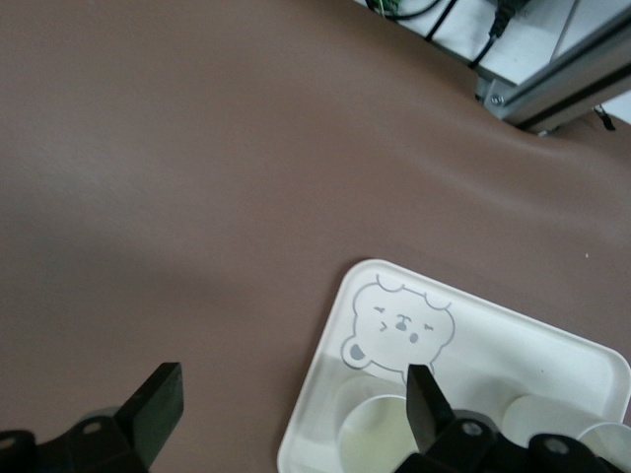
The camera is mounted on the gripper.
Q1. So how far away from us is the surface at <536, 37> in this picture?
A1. Depth: 40.1 centimeters.

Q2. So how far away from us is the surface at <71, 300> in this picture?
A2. Depth: 33.1 centimeters.

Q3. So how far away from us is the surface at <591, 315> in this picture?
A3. Depth: 38.4 centimeters.

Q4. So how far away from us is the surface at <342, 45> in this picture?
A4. Depth: 37.2 centimeters.

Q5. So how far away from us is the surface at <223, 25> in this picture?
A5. Depth: 36.0 centimeters.

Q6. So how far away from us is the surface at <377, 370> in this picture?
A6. Depth: 35.5 centimeters.

